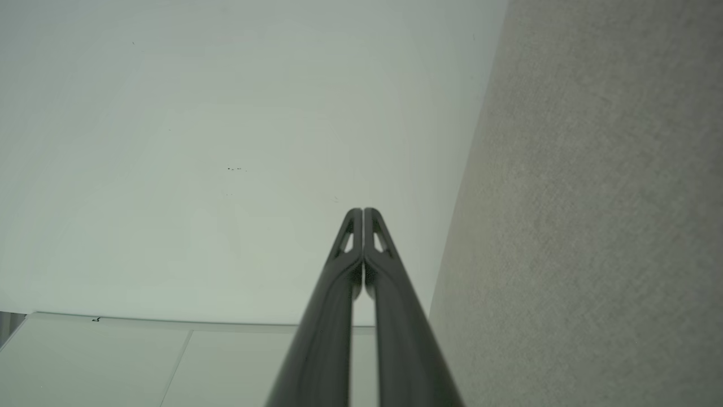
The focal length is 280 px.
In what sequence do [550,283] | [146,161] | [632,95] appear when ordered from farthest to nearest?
[146,161] > [550,283] > [632,95]

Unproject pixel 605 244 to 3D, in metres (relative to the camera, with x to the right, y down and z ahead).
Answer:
(0.145, 0.026, 0.157)

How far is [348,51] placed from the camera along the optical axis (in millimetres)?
520

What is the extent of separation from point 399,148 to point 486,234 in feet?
1.186

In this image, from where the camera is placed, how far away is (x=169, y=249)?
2.691ft

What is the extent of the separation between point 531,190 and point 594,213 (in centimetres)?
6.3

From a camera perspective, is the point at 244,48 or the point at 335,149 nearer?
the point at 244,48

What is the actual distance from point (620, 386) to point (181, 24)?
2.427 ft

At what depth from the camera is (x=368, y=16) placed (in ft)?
1.590

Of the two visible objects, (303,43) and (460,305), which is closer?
(460,305)

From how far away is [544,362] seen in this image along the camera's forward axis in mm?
209

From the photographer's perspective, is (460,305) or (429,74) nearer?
(460,305)

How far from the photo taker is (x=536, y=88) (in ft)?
0.727

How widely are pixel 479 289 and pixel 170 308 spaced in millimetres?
1112

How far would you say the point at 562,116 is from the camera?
0.192 metres

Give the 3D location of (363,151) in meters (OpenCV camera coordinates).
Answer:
(0.007, -0.113, 0.639)

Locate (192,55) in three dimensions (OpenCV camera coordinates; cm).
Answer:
(-33.0, -28.6, 52.9)

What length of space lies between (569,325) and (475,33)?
504 mm

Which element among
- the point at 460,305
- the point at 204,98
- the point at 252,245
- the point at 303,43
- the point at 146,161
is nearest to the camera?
the point at 460,305

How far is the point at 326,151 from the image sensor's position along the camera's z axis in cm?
64.0

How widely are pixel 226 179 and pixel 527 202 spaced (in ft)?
2.170

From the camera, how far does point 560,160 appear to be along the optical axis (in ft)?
0.634

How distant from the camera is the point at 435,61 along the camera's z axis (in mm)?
524
